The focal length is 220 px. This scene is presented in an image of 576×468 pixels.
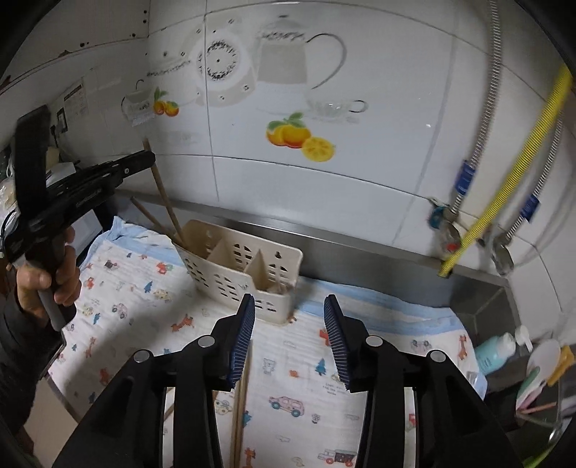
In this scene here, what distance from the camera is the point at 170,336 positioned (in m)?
0.34

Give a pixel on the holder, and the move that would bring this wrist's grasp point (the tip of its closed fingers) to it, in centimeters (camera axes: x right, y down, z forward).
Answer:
[238, 274], offset (-6.4, 0.1, 14.9)

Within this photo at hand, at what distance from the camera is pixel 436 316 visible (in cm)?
37.3

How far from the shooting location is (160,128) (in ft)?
1.05

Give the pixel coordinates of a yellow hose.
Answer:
[512,183]

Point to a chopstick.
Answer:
(164,196)

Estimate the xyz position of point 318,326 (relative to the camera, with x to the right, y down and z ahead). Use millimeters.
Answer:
(56, 145, 374)

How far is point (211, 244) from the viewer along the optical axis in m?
0.37

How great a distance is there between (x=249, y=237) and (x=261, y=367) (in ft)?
0.69

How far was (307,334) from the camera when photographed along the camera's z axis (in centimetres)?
36.3

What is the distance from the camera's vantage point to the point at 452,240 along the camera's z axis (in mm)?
237

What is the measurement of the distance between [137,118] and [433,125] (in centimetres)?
50.9

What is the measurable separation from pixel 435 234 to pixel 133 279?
2.030 feet

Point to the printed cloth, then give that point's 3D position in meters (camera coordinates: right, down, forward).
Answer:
(288, 378), at (0.002, 0.211, 0.306)

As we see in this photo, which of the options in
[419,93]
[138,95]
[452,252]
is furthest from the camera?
[138,95]

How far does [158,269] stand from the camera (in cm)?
43.8

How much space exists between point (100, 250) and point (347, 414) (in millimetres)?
693

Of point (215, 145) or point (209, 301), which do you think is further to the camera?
point (209, 301)

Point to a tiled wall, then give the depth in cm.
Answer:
[324,162], 30.1 cm

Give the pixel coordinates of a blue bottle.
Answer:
(495, 351)

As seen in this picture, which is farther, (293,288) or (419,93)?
(293,288)

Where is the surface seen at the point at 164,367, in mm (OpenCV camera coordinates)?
(-48, 48, 67)

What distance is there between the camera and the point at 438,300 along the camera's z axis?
385mm
